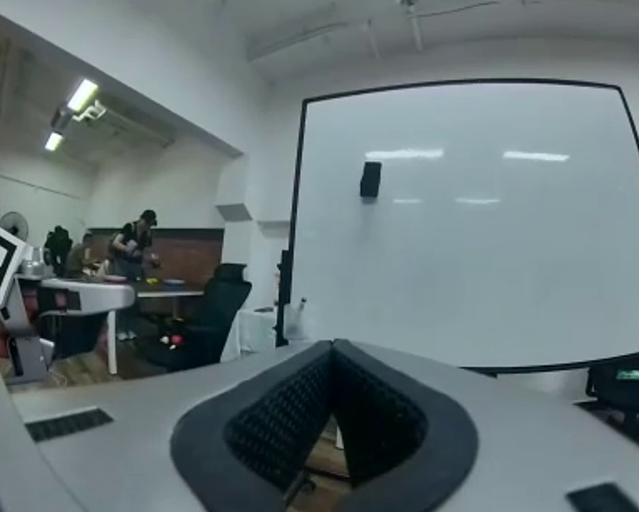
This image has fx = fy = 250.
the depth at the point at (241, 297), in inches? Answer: 76.5 in
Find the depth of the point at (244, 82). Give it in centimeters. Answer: 213.6 cm
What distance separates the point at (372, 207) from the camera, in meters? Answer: 0.734 m
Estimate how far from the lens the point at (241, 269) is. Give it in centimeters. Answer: 206.3 cm
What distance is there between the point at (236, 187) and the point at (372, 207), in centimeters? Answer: 196.1 cm
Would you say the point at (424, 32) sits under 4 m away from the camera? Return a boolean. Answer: True
